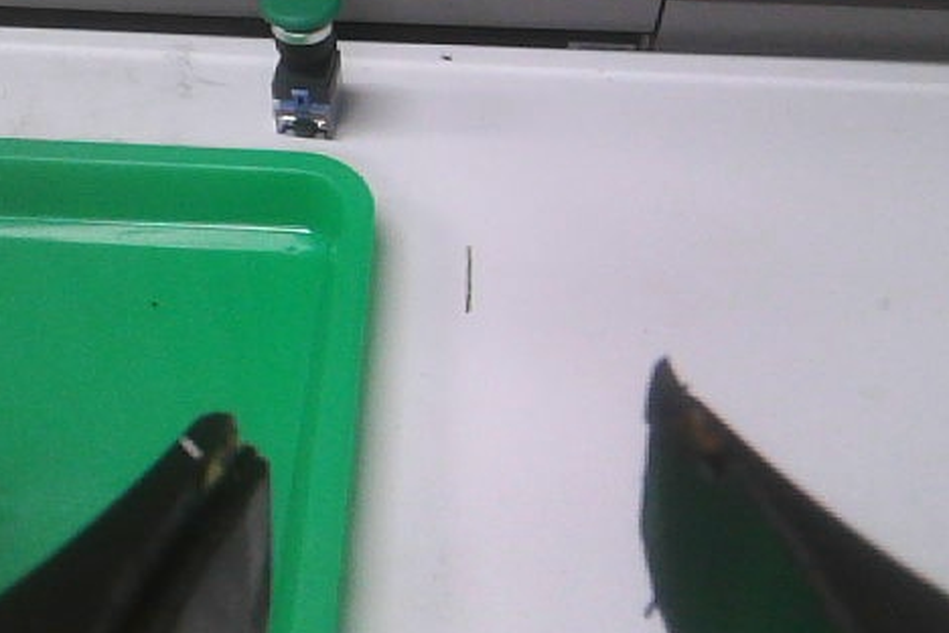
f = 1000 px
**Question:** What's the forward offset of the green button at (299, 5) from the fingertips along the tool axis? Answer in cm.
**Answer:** 37.1 centimeters or so.

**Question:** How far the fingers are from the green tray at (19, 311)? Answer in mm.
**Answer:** The fingertips are 362 millimeters from the green tray at (19, 311).

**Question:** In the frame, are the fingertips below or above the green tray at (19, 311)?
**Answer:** In the frame, the fingertips are below the green tray at (19, 311).

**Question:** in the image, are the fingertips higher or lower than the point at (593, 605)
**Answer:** In the image, the fingertips appear higher than the point at (593, 605).

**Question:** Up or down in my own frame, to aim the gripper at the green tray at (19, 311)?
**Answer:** For pointing at the green tray at (19, 311), the required vertical shift in the tool frame is down.

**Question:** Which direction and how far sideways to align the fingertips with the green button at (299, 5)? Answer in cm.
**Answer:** Around 6.7 centimeters to the left.

